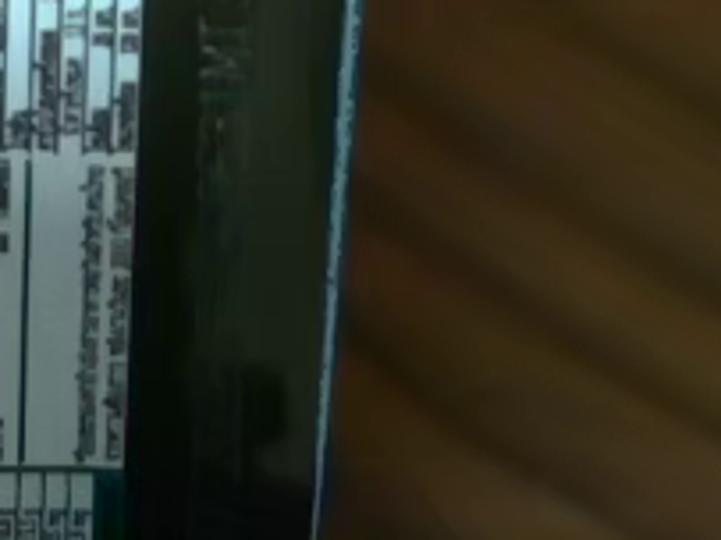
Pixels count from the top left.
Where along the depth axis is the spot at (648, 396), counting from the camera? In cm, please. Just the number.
10.7
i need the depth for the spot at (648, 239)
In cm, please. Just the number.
10.3
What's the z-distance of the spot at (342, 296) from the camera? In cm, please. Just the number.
9.9
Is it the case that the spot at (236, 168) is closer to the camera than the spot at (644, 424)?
yep
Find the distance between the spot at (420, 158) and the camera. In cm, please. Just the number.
9.8
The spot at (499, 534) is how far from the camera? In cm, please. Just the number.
10.7
